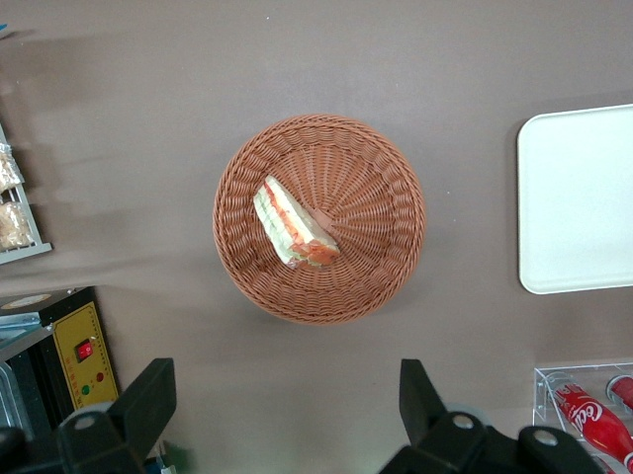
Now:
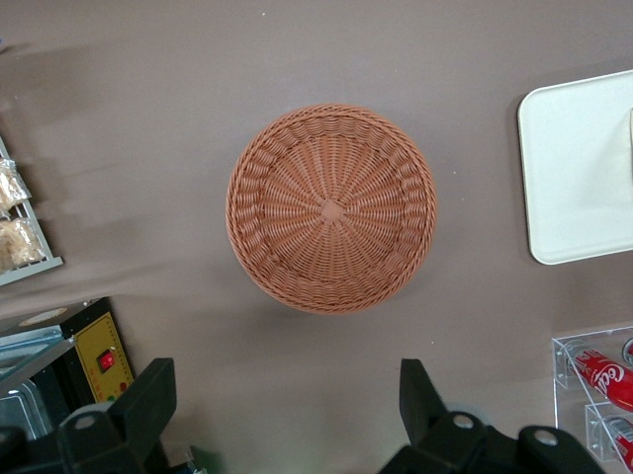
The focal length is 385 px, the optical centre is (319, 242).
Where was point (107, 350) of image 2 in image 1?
[86, 339]
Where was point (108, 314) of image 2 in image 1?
[91, 304]
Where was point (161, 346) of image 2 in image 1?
[143, 339]
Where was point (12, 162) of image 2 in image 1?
[8, 146]
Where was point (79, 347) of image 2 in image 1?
[57, 335]
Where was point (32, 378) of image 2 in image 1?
[8, 361]
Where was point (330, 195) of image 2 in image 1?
[320, 205]
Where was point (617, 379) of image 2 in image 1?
[594, 418]
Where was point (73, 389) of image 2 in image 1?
[47, 376]
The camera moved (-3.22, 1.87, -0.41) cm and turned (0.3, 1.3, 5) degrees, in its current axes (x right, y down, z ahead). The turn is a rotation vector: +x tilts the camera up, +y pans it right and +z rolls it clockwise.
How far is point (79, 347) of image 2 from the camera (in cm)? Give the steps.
Match in image 1: (57, 335)
Lens distortion: small
With the camera's turn undone = (57, 335) rotated by (-0.3, -1.3, -5) degrees = (53, 362)
Disparity in x = 53 - 79 = -26 px
Pixels from centre = 53 - 319 = -266 px
Depth = (focal length * move right - pixels from centre * move ahead) / disparity = (385 * (-3.22) - (-266) * (-0.41)) / (-26) = (-1239.7 - 109.06) / (-26) = -1348.76 / (-26) = 51.9 cm
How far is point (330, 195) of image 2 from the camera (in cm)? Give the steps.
Match in image 1: (320, 205)
Lens distortion: small
With the camera's turn undone = (320, 205) rotated by (-0.3, -1.3, -5) degrees = (308, 207)
Disparity in x = 308 - 330 = -22 px
Pixels from centre = 308 - 319 = -11 px
Depth = (focal length * move right - pixels from centre * move ahead) / disparity = (385 * (-3.22) - (-11) * (-0.41)) / (-22) = (-1239.7 - 4.51) / (-22) = -1244.21 / (-22) = 56.6 cm
